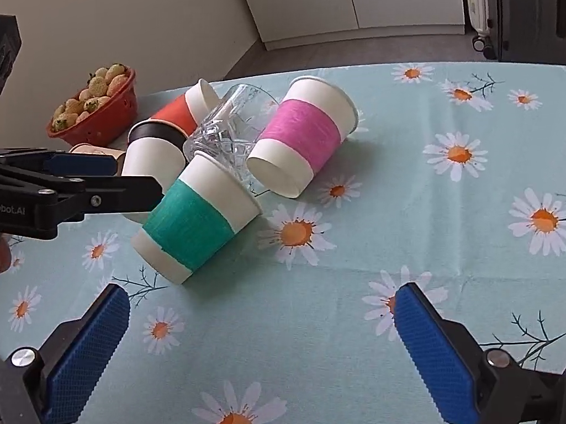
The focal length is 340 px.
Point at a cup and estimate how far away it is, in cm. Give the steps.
Pixel: (206, 206)
Opposite edges: (148, 263), (235, 176)
Apparent span = √((235 - 148)² + (263 - 176)²) = 123 px
Physical span ≈ 9.1 cm
Distance = focal length · physical span / apparent span = 340 · 9.1 / 123 = 25.2 cm
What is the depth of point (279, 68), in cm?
146.5
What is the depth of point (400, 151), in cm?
29.1
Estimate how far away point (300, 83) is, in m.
0.292
